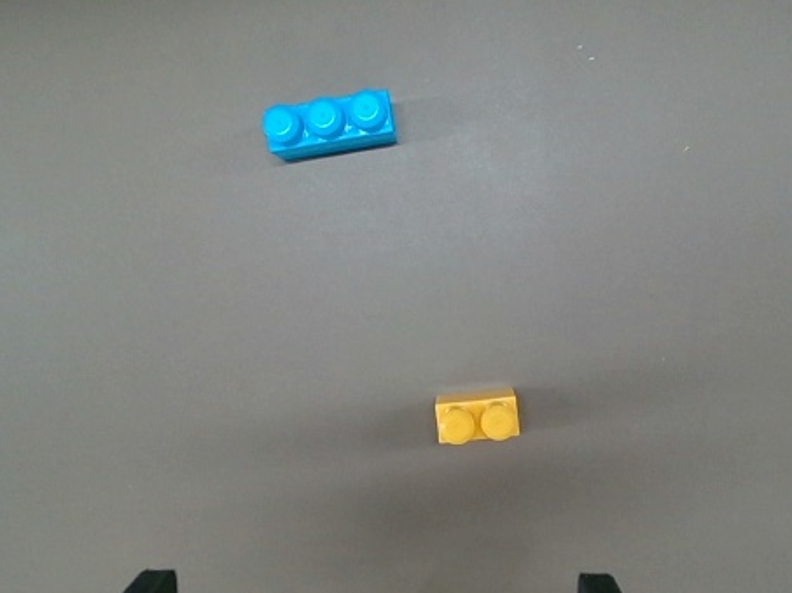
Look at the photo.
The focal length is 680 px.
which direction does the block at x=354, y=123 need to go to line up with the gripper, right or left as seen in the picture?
right

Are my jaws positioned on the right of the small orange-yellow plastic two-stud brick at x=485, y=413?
no

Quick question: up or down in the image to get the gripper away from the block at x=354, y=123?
down

